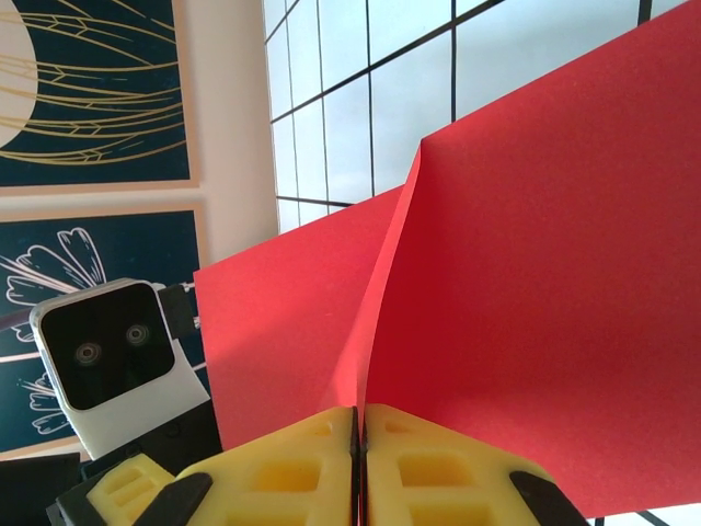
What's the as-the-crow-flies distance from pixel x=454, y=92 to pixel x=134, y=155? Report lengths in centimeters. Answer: 48.8 cm.
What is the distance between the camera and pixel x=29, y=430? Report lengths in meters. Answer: 0.560 m.
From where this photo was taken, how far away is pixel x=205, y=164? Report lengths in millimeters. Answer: 602 mm.
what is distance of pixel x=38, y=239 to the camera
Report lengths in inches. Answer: 21.5 in.
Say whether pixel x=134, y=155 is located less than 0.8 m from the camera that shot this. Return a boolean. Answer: True
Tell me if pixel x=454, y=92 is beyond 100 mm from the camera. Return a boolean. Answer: True
